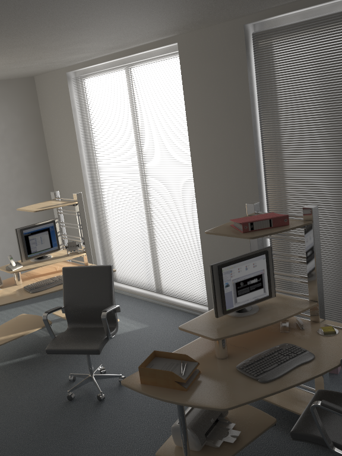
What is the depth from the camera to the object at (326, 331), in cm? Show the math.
Opposite edges: (318, 330), (338, 330)
True span across the view ≈ 13.8 cm
Span in the image = 338 − 318 = 20 px
Focal length ≈ 530 px
Distance = focal length × true span / span in the image = 530 × 13.8 / 20 = 365.7 cm
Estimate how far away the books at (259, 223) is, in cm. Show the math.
Opposite edges: (232, 226), (289, 216)
True span across the view ≈ 39.6 cm
Span in the image = √((289 − 232)² + (226 − 216)²) = 58 px
Distance = focal length × true span / span in the image = 530 × 39.6 / 58 = 361.9 cm
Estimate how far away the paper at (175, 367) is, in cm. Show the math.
Opposite edges: (146, 365), (192, 371)
True span across the view ≈ 28.9 cm
Span in the image = √((192 − 146)² + (371 − 365)²) = 46 px
Distance = focal length × true span / span in the image = 530 × 28.9 / 46 = 333.0 cm
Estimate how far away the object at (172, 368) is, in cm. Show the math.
Opposite edges: (141, 363), (194, 370)
True span across the view ≈ 33.4 cm
Span in the image = √((194 − 141)² + (370 − 363)²) = 53 px
Distance = focal length × true span / span in the image = 530 × 33.4 / 53 = 334.0 cm
